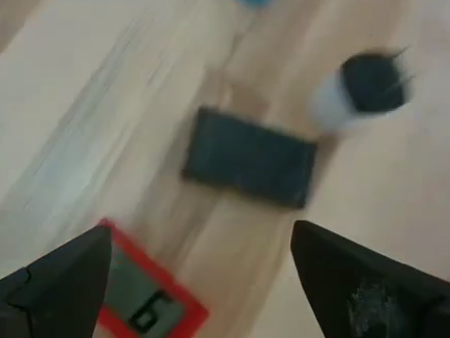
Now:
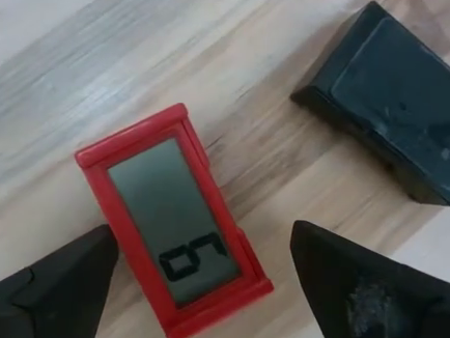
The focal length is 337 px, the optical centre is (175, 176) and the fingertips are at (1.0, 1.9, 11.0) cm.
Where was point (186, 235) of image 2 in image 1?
[142, 296]
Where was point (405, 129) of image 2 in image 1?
[254, 175]
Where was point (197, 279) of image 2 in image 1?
[160, 326]
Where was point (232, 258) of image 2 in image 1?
[178, 302]
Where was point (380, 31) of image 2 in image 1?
[211, 123]
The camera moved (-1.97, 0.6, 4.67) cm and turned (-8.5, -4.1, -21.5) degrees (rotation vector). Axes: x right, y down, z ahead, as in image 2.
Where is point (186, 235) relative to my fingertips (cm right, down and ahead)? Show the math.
In image 1: (142, 296)
Lens distortion: small
Corrected for the turn = (142, 296) rotated by (8.5, 4.1, 21.5) degrees = (136, 228)
Parallax in x = 136 - 186 = -50 px
Pixels from centre = 136 - 175 = -39 px
Depth = (focal length * move right - pixels from centre * move ahead) / parallax = (337 * (-1.97) - (-39) * 4.67) / (-50) = (-663.89 - (-182.13)) / (-50) = -481.76 / (-50) = 9.6 cm
Right of the camera = (x - centre x) * depth / focal length = (186 - 175) * 9.6 / 337 = 0.3 cm
Down from the camera = (y - centre y) * depth / focal length = (235 - 176) * 9.6 / 337 = 1.7 cm
Offset = (right, down, depth) - fingertips = (0.3, 1.7, 9.6) - (1.0, 1.9, 11.0) = (-0.7, -0.2, -1.4) cm
Would the fingertips close on that exact spot? yes
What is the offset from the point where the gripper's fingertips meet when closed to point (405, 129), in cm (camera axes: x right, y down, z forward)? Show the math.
In image 1: (254, 175)
Lens distortion: small
Corrected for the turn = (254, 175) rotated by (8.5, 4.1, 21.5) degrees = (284, 160)
Parallax in x = 284 - 405 = -121 px
Pixels from centre = 284 - 175 = 109 px
Depth = (focal length * move right - pixels from centre * move ahead) / parallax = (337 * (-1.97) - 109 * 4.67) / (-121) = (-663.89 - 509.03) / (-121) = -1172.92 / (-121) = 9.7 cm
Right of the camera = (x - centre x) * depth / focal length = (405 - 175) * 9.7 / 337 = 6.6 cm
Down from the camera = (y - centre y) * depth / focal length = (129 - 176) * 9.7 / 337 = -1.4 cm
Offset = (right, down, depth) - fingertips = (6.6, -1.4, 9.7) - (1.0, 1.9, 11.0) = (5.6, -3.3, -1.3) cm
Would the fingertips close on that exact spot? no
